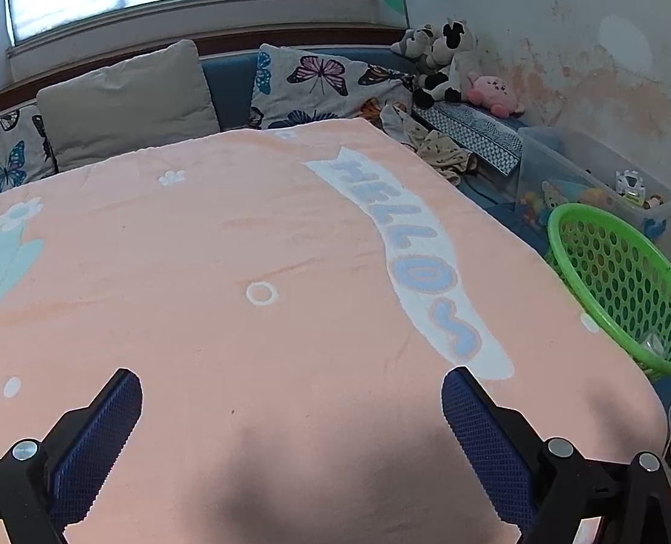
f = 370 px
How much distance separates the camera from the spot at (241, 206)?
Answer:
about 16.3 in
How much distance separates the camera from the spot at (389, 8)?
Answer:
about 63.0 in
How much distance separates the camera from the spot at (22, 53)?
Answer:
about 46.0 in
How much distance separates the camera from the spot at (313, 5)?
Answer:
about 65.8 in
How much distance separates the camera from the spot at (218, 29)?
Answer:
about 60.9 in
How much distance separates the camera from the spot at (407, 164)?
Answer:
about 20.2 in
